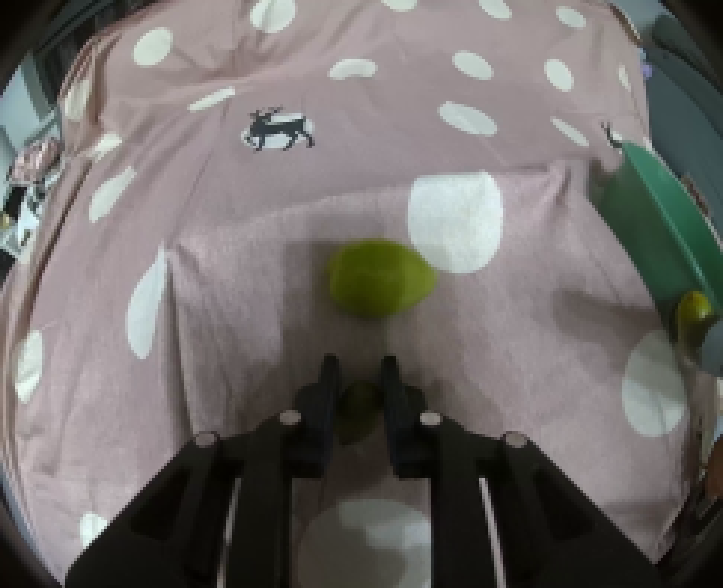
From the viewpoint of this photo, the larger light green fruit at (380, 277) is 115 millimetres away.
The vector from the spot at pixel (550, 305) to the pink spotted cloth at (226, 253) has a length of 185 millimetres.
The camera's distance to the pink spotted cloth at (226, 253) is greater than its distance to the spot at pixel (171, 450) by 49 millimetres.
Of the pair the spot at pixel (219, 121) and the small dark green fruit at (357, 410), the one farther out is the spot at pixel (219, 121).
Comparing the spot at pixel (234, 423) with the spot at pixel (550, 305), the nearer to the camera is the spot at pixel (234, 423).
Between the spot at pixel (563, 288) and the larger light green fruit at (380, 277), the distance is 123 millimetres.
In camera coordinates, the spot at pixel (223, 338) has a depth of 116 millimetres.
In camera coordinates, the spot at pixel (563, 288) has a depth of 143 millimetres.
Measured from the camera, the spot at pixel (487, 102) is 269 millimetres away.
